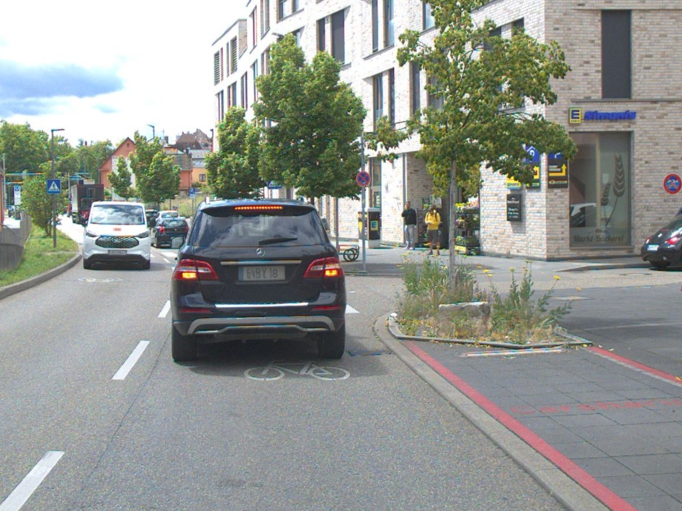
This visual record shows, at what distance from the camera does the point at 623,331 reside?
37.3ft

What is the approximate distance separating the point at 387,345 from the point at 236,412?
13.7 ft

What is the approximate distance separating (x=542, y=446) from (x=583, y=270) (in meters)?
19.7

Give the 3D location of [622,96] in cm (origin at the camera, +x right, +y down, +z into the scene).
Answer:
(812, -437, 2713)

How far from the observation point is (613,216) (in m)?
27.7

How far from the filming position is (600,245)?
27611mm

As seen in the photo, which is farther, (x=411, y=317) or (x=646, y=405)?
(x=411, y=317)

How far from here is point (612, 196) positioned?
27670 mm

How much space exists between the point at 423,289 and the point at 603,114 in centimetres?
1393

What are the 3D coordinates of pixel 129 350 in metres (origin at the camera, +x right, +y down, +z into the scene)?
(-2.54, 1.08, 11.01)

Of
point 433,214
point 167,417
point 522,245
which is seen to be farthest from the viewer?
point 433,214

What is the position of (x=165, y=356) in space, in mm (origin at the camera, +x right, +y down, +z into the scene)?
(-2005, 1103, 10496)

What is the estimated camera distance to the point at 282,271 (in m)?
9.36

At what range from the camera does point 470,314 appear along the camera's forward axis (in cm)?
1147

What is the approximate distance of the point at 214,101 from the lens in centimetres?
7687

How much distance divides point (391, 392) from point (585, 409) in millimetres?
1842

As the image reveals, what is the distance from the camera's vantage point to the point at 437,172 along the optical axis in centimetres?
1458

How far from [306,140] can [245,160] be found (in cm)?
1566

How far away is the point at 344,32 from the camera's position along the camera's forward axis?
142 ft

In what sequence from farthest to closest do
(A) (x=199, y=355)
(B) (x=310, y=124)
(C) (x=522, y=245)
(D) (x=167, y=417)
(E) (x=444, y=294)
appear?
(C) (x=522, y=245)
(B) (x=310, y=124)
(E) (x=444, y=294)
(A) (x=199, y=355)
(D) (x=167, y=417)

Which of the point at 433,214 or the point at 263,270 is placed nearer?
the point at 263,270

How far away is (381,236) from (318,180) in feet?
37.2
